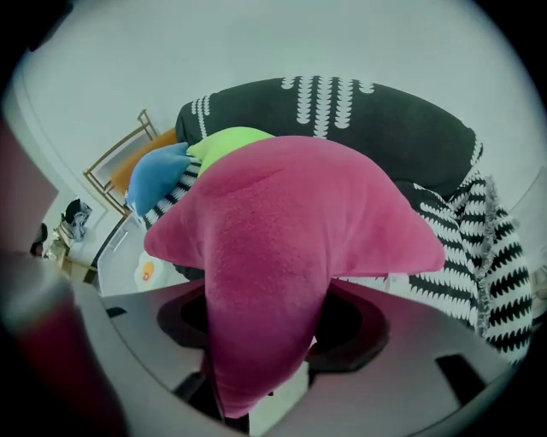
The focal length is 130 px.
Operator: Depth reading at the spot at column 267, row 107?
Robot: 16.8 inches
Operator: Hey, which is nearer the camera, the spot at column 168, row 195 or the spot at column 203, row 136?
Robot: the spot at column 168, row 195
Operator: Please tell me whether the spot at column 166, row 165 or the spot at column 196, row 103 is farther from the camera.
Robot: the spot at column 196, row 103
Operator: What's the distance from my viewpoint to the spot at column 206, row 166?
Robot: 11.4 inches
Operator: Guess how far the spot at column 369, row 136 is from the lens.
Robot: 12.7 inches
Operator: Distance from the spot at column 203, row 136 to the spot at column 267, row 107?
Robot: 18.3 inches
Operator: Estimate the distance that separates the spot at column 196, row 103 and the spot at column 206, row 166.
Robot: 26.0 inches
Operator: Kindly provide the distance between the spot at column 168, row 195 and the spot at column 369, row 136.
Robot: 29.3 inches
